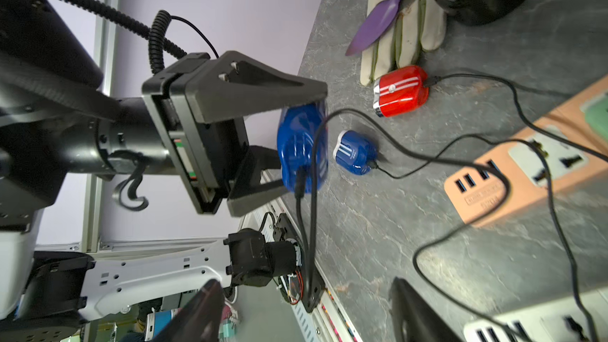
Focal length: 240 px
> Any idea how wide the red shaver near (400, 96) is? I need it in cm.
Just about 6.3 cm.
